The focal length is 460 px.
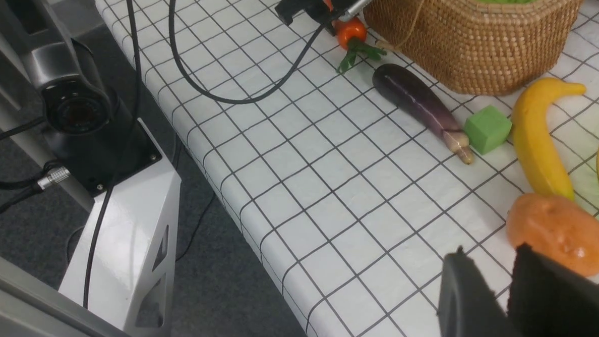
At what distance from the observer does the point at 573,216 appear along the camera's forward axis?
39.7 cm

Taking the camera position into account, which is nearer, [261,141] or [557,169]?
[557,169]

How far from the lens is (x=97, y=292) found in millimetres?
548

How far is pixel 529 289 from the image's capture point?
0.095 m

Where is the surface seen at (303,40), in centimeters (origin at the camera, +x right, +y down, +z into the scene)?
(0.6, -18.7, 67.3)

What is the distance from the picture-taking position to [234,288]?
1.324 m

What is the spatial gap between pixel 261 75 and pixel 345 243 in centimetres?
28.6

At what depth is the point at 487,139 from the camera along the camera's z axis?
0.492m

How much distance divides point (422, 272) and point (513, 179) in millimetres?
150

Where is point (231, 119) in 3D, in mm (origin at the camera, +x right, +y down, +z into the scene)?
(-89, -64, 603)

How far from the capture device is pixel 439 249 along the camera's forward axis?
458 millimetres

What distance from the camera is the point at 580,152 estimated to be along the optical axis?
0.498 meters

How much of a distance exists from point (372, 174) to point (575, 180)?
21.3cm

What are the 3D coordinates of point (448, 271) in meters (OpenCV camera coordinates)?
(0.033, 0.023, 0.101)

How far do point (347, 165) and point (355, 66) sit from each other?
0.165 meters

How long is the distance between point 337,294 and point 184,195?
116.4cm

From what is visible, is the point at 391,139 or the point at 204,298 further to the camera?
the point at 204,298

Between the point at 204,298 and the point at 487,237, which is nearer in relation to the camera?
the point at 487,237

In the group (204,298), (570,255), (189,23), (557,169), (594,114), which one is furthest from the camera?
(204,298)

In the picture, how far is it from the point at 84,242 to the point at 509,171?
49.9 centimetres

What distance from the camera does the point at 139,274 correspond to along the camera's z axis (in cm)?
55.8

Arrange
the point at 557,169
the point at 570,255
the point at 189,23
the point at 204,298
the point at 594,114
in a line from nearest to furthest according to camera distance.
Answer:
the point at 570,255 < the point at 557,169 < the point at 594,114 < the point at 189,23 < the point at 204,298

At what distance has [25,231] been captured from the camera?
153.7 cm
